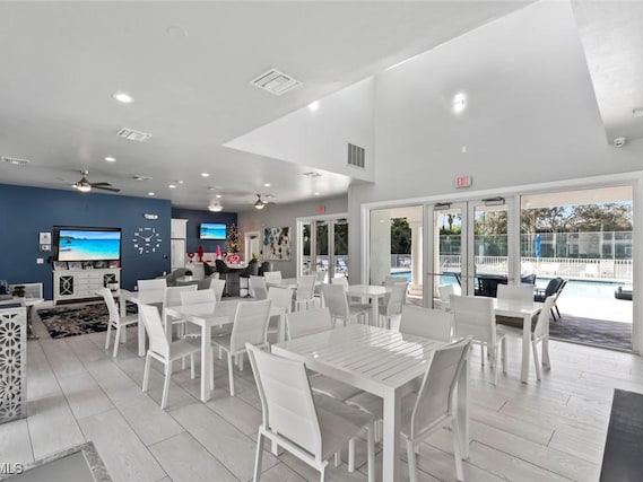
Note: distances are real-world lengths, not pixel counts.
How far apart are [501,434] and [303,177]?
5111 mm

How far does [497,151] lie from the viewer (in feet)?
17.8

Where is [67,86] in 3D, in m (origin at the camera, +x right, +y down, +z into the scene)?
(-2.21, -1.35, 2.78)

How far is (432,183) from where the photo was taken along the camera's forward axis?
243 inches

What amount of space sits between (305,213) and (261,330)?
23.4ft

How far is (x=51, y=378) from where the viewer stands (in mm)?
3266

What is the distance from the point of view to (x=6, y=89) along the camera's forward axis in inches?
111

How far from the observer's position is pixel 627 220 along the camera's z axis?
14.9ft

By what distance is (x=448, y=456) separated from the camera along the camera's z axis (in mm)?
2180

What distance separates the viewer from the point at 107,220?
27.5 ft

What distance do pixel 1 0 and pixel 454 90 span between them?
600 centimetres

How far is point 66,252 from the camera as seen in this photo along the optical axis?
25.4 ft

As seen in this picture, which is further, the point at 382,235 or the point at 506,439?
the point at 382,235

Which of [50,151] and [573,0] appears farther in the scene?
[50,151]

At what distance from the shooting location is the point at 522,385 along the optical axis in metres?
3.29

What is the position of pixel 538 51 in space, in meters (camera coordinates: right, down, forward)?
(3.19, -2.80, 5.05)

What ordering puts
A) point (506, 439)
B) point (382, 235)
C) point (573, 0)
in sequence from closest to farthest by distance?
point (573, 0), point (506, 439), point (382, 235)

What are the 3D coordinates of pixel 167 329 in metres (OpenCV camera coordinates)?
(-1.67, 0.96, 3.52)

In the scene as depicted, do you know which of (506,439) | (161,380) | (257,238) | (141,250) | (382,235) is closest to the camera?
(506,439)

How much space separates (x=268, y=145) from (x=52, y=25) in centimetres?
309

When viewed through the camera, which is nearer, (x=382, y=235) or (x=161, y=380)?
(x=161, y=380)

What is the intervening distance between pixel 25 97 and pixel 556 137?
6.40 metres

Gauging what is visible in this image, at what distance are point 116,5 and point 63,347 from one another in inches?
173
